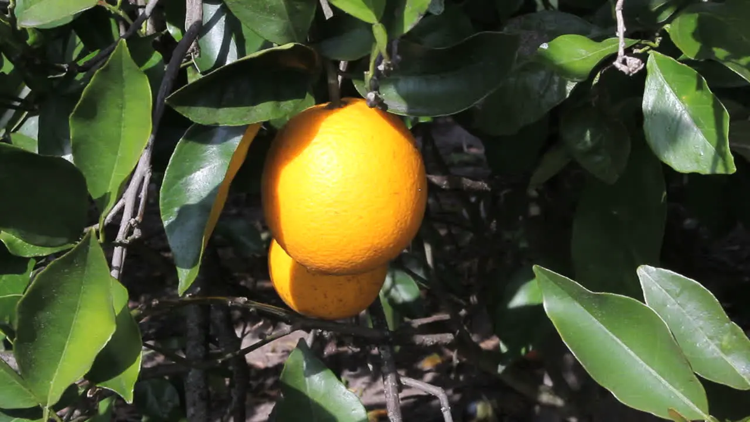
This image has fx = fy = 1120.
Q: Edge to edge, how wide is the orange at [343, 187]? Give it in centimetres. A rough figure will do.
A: 7 centimetres
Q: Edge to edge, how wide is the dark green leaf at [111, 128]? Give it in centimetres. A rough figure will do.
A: 3 centimetres
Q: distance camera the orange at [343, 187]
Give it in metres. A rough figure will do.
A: 0.50 metres
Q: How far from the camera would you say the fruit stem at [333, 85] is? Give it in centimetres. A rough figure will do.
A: 52 centimetres
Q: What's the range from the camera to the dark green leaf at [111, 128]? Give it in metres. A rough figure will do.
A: 0.48 metres
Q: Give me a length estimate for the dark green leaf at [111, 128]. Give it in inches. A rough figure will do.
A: 3 inches
